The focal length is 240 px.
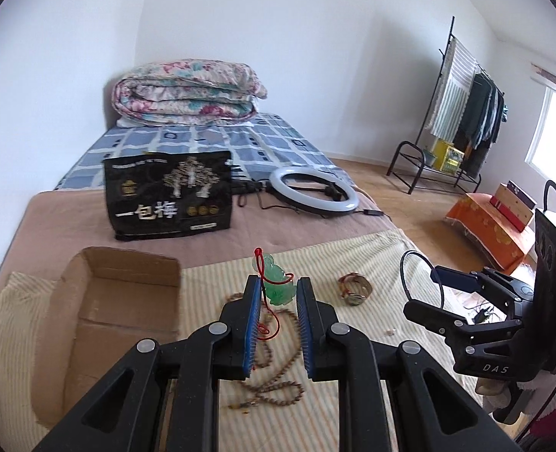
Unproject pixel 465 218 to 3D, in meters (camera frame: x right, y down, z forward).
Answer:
(1.360, -0.053, 1.316)

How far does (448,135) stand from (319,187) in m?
1.89

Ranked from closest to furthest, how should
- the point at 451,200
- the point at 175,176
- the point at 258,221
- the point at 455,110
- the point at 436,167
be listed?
the point at 175,176 → the point at 258,221 → the point at 455,110 → the point at 436,167 → the point at 451,200

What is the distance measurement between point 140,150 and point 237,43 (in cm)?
103.6

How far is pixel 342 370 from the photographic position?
0.215 ft

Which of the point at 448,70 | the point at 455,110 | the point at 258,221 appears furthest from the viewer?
the point at 455,110

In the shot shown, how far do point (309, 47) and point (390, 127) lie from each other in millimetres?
1097

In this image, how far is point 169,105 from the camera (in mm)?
895

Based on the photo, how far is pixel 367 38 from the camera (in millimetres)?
1304

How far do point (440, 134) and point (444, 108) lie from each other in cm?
25.2

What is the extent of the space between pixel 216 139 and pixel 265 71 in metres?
0.84

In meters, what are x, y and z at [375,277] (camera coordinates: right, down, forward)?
(0.192, 0.101, 0.428)

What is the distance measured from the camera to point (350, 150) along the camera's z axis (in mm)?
1969

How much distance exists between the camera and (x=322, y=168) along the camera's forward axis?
0.86 metres

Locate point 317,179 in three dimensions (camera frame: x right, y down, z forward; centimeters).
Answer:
(12.3, -14.3, 71.7)

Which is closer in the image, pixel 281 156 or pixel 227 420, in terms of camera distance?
pixel 227 420

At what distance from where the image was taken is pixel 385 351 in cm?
6.6

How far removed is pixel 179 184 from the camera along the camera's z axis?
38.2 centimetres

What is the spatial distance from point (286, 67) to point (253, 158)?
40.47 inches

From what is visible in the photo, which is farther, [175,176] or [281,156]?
[281,156]

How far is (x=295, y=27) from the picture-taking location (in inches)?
46.10

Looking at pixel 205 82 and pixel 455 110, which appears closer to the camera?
pixel 205 82

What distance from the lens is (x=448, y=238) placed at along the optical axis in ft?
4.40
